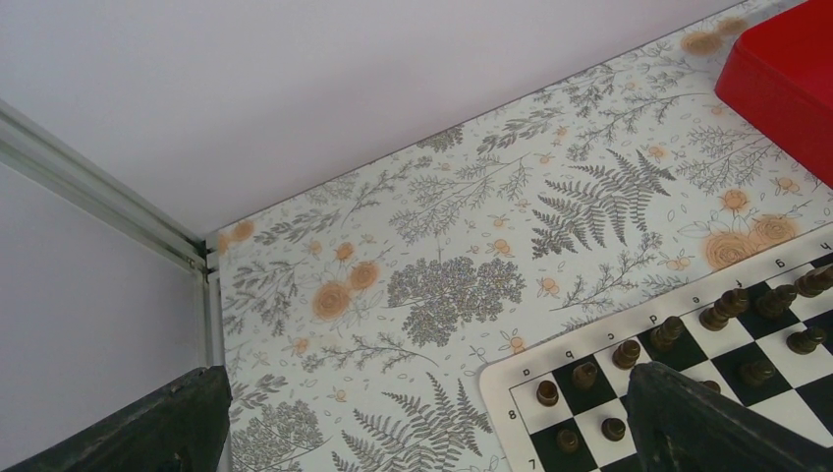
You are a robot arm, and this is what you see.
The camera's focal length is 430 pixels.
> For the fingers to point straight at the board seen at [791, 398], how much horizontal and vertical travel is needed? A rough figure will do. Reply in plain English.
For a straight-on approach to the board, shift the end effector 0.26 metres right and 0.16 metres down.
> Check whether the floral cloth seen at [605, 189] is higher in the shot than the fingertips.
Yes.
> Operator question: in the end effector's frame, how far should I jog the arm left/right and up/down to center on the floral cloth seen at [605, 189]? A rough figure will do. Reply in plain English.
To line the gripper up with the floral cloth seen at [605, 189] in its own frame, it should move 0.18 metres right and 0.06 metres down.
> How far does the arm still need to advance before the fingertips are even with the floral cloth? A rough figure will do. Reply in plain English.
The forward offset of the floral cloth from the gripper's fingertips along the gripper's pointing direction is 0.32 metres.
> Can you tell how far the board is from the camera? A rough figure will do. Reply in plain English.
Looking through the camera, the board is about 0.30 metres away.
